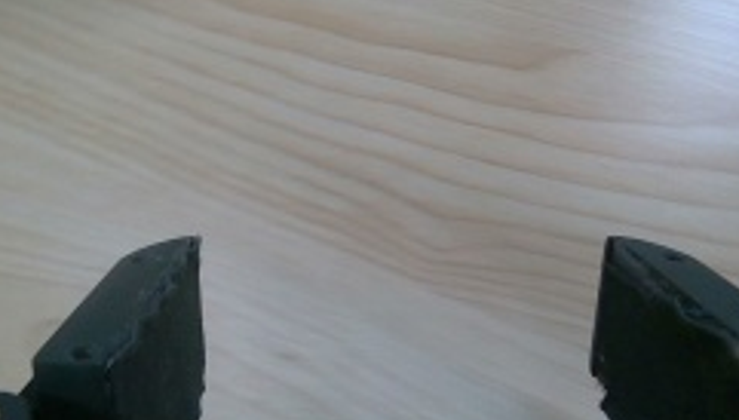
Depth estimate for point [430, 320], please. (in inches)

5.3 in.

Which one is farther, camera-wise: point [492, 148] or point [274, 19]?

Point [274, 19].

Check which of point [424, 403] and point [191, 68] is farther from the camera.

Point [191, 68].

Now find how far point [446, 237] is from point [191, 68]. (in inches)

3.5 in.

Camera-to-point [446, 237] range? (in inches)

5.8 in.

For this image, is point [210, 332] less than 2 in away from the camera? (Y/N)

N.

